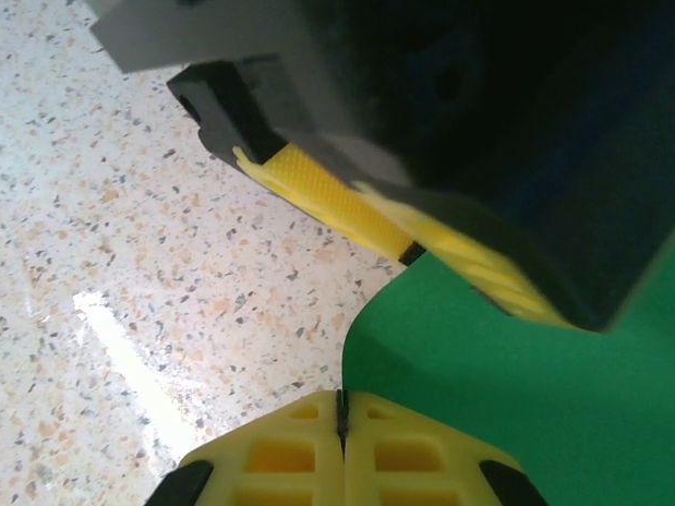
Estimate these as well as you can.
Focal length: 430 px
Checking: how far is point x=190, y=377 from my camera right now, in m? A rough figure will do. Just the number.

0.13

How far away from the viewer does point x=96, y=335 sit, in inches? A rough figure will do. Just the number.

5

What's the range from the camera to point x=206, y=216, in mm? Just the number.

138

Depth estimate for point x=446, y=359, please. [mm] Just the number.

107

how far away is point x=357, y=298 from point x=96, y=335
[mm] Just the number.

84

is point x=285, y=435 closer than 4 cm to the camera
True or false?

false

